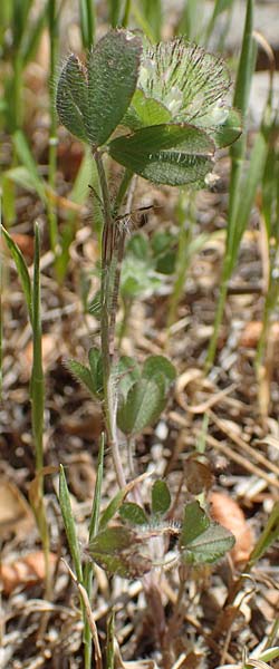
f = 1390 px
Depth estimate for the bur-like flower head at column 185, row 83, please. In inches, please. A rough figure will do. Tell me briefly.
About 7 in from the camera.

What's the distance from my viewpoint to the green leaflet at column 99, row 87 (inches)? A rough figure will do. Tell me briefly.
7 in or so.

how far away is the brown dried leaf at column 233, row 524 from the camera in this shot
In inches, please. A rough figure will do. Tell me briefly.
Approximately 10 in.

